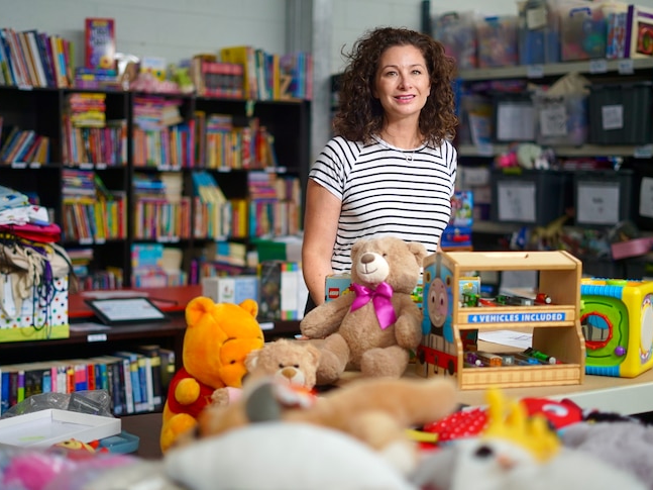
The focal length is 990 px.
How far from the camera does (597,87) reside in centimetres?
536

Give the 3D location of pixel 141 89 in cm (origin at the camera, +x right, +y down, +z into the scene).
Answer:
(-117, -98, 626)

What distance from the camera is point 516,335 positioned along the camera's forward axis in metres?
2.32

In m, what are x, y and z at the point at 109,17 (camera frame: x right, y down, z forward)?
(-1.44, -1.51, 6.58)

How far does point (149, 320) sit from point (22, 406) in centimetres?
188

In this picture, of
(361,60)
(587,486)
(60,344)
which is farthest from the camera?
(60,344)

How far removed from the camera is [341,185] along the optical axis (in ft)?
8.57

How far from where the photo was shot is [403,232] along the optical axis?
8.65ft

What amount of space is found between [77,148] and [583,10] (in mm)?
3110

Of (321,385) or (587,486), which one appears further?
(321,385)

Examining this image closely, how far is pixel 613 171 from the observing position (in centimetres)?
528

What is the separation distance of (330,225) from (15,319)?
5.84 feet

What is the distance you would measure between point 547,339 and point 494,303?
19 centimetres

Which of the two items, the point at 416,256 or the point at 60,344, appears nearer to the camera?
the point at 416,256

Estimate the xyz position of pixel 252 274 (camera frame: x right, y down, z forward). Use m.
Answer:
(-0.35, 0.14, 4.70)

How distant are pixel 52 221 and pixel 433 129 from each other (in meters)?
3.86

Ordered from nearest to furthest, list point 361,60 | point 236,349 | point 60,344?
1. point 236,349
2. point 361,60
3. point 60,344

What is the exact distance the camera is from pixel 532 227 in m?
5.81

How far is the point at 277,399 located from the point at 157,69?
5660 mm

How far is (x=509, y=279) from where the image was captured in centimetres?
588

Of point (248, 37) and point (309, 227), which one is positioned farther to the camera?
point (248, 37)

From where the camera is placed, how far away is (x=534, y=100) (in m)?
5.78

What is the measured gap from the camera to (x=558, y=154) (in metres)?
5.74
